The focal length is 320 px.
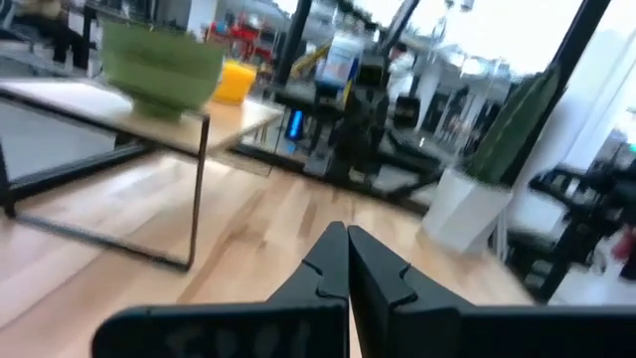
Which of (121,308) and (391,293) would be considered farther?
(121,308)

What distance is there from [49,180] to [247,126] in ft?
0.935

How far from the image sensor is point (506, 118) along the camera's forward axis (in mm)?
649

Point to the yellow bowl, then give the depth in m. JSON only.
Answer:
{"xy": [237, 82], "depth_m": 0.611}

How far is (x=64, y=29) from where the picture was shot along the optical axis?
8.759ft

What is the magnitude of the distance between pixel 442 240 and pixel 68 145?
0.756 metres

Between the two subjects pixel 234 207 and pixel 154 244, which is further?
pixel 234 207

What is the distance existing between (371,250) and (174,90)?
12.58 inches

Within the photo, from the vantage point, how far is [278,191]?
691mm

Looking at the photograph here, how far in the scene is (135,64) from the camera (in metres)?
0.307

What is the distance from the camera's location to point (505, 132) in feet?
2.146

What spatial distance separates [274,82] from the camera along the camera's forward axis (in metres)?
1.280

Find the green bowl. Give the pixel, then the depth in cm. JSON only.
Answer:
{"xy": [161, 62], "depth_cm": 30.9}

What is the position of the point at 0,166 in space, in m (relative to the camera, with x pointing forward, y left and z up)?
(0.353, 0.354, 0.017)

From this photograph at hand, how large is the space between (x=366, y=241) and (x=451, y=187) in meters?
0.714

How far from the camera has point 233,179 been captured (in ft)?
2.207

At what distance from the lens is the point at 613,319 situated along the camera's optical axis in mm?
36

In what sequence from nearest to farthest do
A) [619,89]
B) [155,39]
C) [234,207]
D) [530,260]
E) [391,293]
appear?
[391,293]
[155,39]
[234,207]
[530,260]
[619,89]

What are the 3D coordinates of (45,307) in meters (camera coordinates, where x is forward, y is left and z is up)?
(0.288, 0.250, -0.114)
